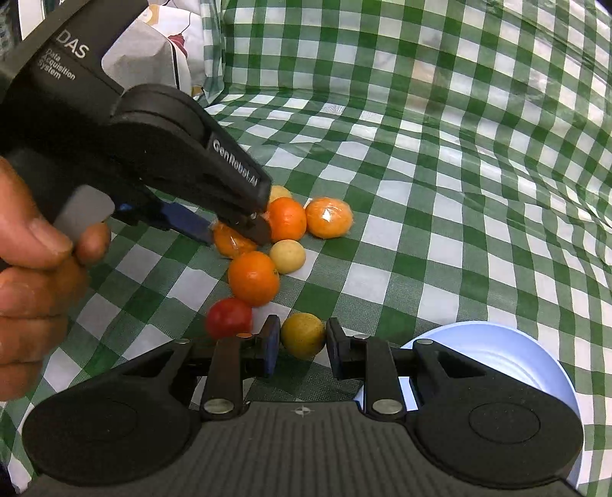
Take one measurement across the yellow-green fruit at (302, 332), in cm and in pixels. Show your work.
Real size ≈ 2.3 cm
Edges: (299, 359), (305, 312)
Apparent size = sqrt((305 - 299)^2 + (359 - 312)^2) = 47 px
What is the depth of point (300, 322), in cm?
13.3
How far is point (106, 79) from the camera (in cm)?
6.4
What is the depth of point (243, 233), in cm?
18.6
